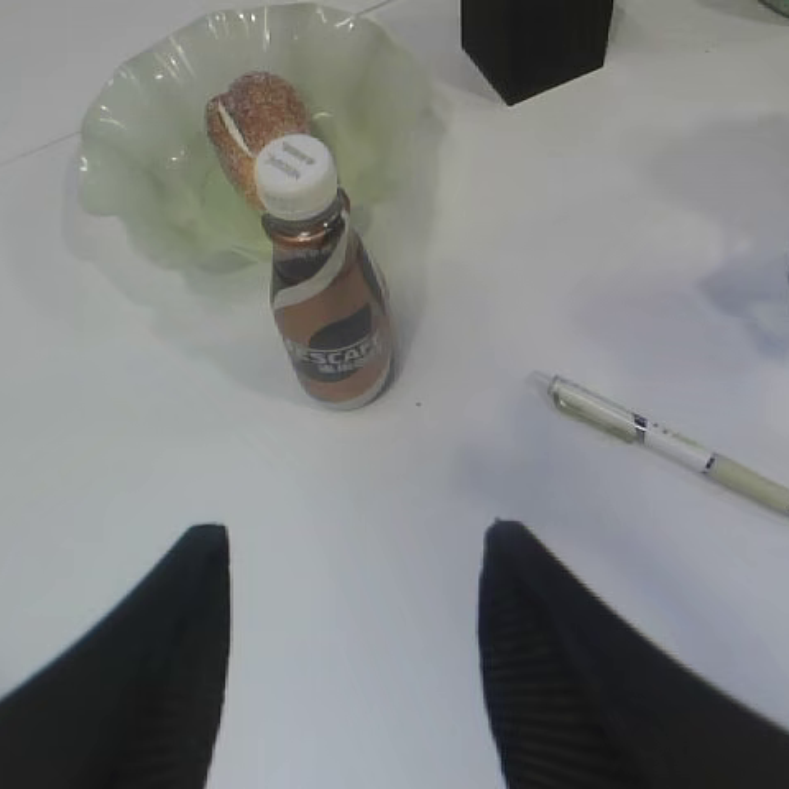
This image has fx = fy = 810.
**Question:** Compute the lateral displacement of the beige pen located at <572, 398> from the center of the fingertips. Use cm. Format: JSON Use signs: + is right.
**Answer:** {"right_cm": 11.6}

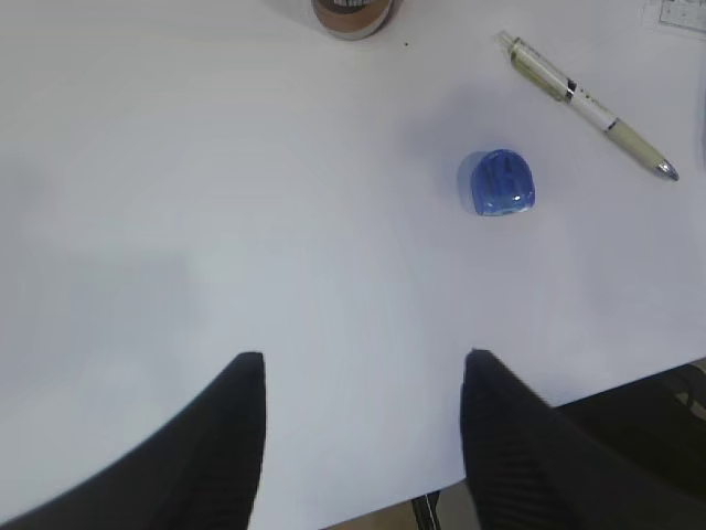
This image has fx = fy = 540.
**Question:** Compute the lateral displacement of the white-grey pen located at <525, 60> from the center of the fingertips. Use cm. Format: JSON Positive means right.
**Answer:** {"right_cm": 10.8}

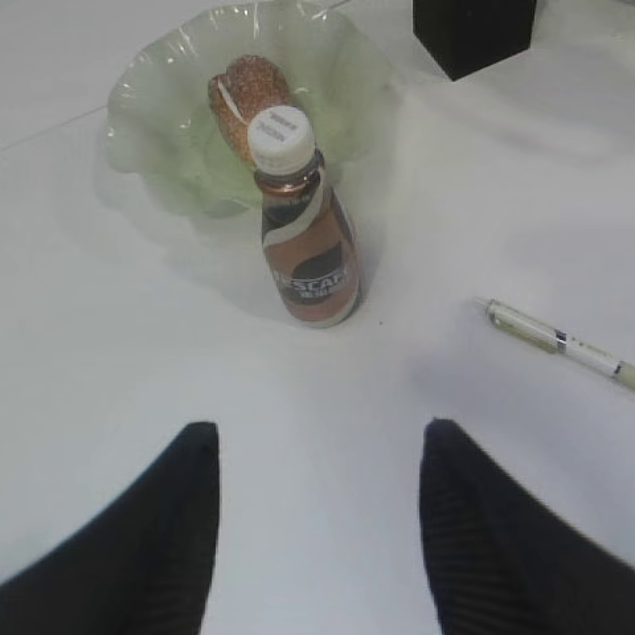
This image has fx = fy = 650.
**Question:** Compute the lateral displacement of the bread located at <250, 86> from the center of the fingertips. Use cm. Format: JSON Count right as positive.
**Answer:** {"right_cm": -4.6}

